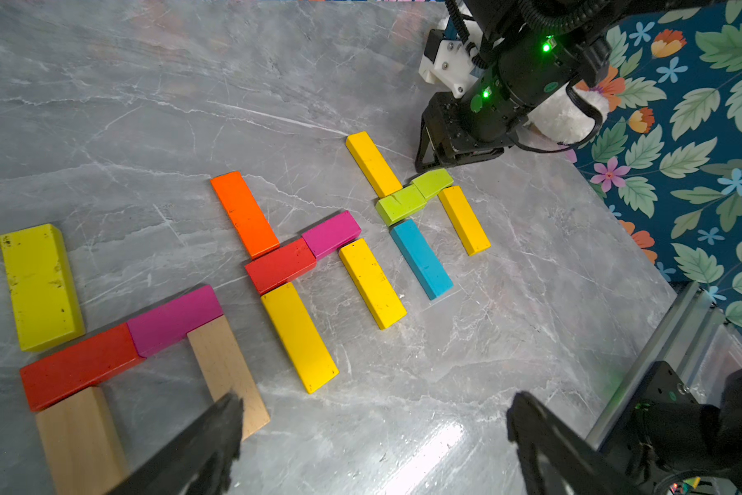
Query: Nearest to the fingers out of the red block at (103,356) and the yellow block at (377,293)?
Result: yellow block
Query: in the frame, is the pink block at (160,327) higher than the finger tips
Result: yes
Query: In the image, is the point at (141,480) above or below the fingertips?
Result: below
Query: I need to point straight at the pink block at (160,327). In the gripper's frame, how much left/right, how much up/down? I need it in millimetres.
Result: 174 left, 62 down
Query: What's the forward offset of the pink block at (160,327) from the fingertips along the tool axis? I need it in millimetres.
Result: 106
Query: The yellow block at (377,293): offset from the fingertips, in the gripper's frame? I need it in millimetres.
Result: 5 left, 79 down, 174 forward
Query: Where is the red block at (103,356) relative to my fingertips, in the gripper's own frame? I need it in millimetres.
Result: 202 left, 67 down, 83 forward
